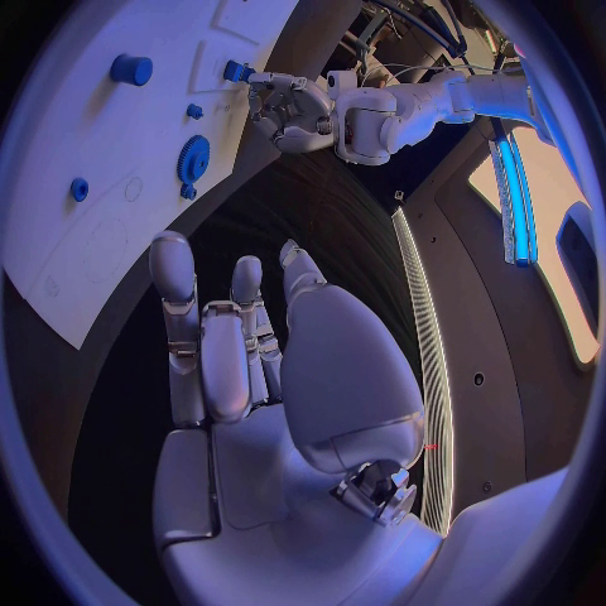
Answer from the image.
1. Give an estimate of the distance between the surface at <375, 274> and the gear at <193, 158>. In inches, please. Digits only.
56.5
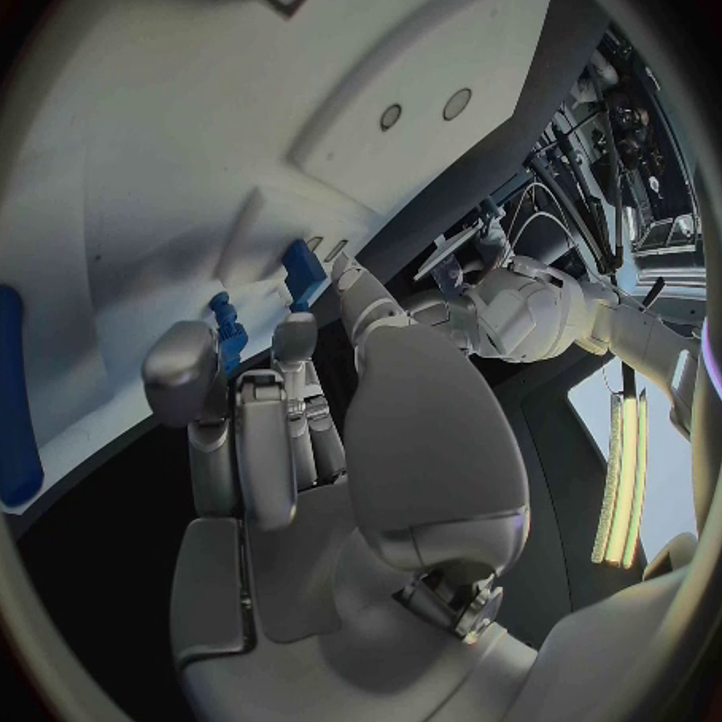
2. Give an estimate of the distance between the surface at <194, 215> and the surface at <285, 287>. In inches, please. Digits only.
4.2
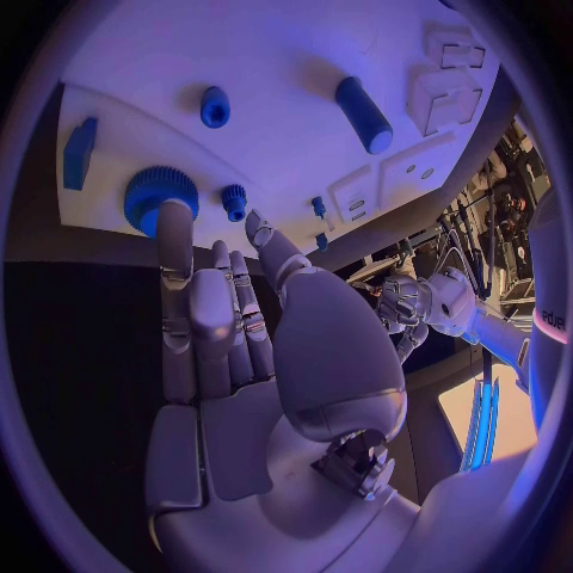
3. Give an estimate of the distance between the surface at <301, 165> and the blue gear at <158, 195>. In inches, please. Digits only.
4.4
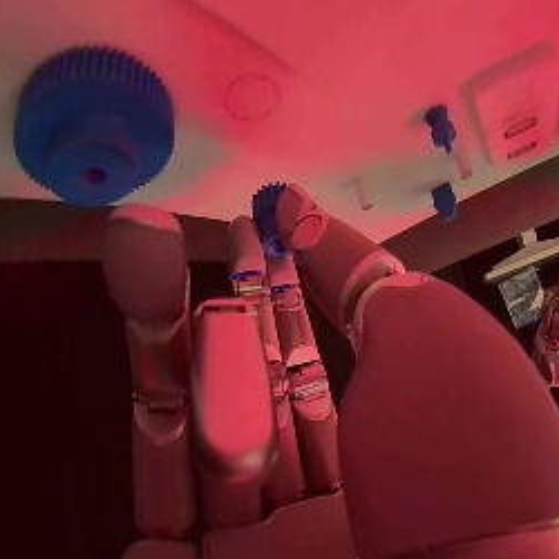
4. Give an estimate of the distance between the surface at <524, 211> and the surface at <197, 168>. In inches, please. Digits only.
18.1
